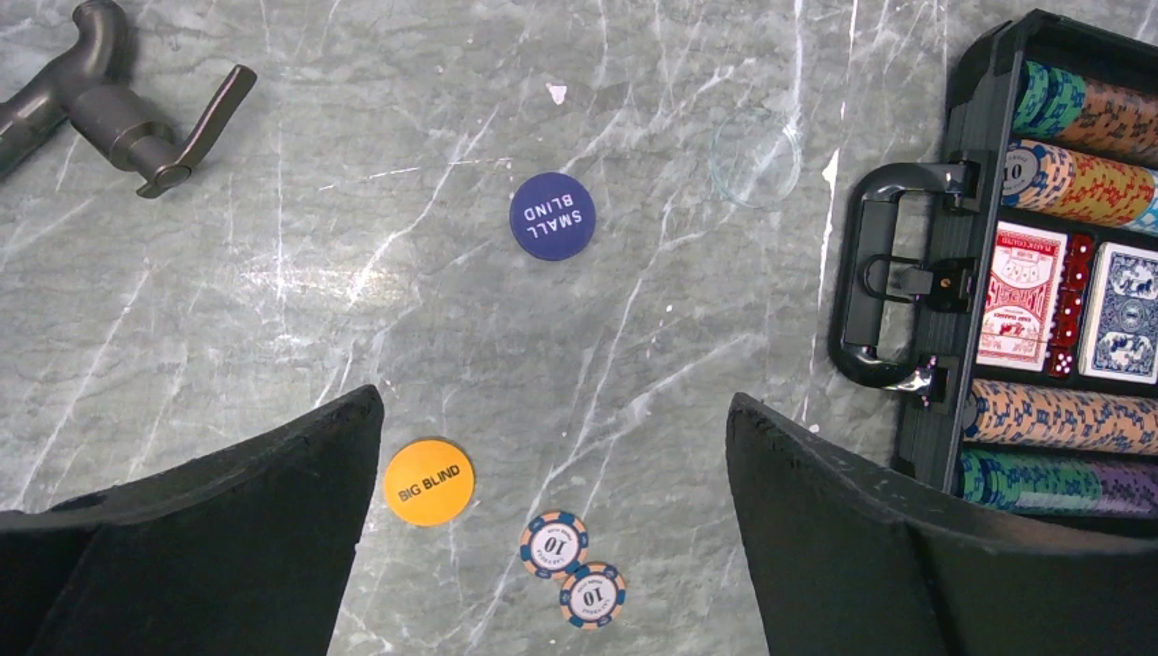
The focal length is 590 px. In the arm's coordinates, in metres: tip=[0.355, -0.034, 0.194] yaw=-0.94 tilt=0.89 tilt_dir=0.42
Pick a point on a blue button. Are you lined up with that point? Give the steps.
Blue button: at (552, 205)
Where the gripper would land if lowered straight down: (484, 354)
Error right in the picture ≈ 0.036 m
Error up in the picture ≈ 0.083 m
Picture right, in the arm's axes = (cos(yaw), sin(yaw)) = (cos(-0.94), sin(-0.94)) = (0.590, -0.808)
Picture up, in the arm's axes = (-sin(yaw), cos(yaw)) = (0.808, 0.590)
Move = error right × picture right + error up × picture up = 0.036 × (0.590, -0.808) + 0.083 × (0.808, 0.590) = (0.088, 0.020) m
Target = tip + move = (0.355, -0.034) + (0.088, 0.020) = (0.443, -0.014) m
Distance to move = √(0.088² + 0.020²) = 0.090 m
Lined up (within 0.02 m)? 0.090 ≥ 0.02, so no
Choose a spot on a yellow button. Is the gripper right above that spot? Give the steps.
Yellow button: at (428, 485)
Where the gripper would land if lowered straight down: (484, 354)
Error right in the picture ≈ -0.030 m
Error up in the picture ≈ -0.071 m
Picture right, in the arm's axes = (cos(yaw), sin(yaw)) = (cos(-0.94), sin(-0.94)) = (0.590, -0.808)
Picture up, in the arm's axes = (-sin(yaw), cos(yaw)) = (0.808, 0.590)
Move = error right × picture right + error up × picture up = -0.030 × (0.590, -0.808) + (-0.071) × (0.808, 0.590) = (-0.075, -0.018) m
Target = tip + move = (0.355, -0.034) + (-0.075, -0.018) = (0.280, -0.052) m
Distance to move = √((-0.075)² + (-0.018)²) = 0.077 m
Lined up (within 0.02 m)? 0.077 ≥ 0.02, so no
